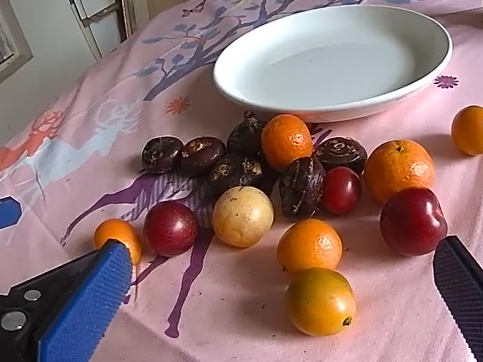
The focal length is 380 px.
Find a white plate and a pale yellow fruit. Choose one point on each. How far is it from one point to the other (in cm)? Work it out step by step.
White plate: at (335, 62), depth ~ 41.9 cm
Pale yellow fruit: at (243, 216), depth ~ 23.6 cm
Difference across the image ~ 15.8 cm
Depth difference = 41.9 - 23.6 = 18.3 cm
Straight-line distance = sqrt(difference across the image**2 + depth difference**2) = sqrt(15.8**2 + 18.3**2) = 24.2 cm
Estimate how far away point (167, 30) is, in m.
0.68
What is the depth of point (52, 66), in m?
1.29
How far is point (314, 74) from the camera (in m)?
0.41
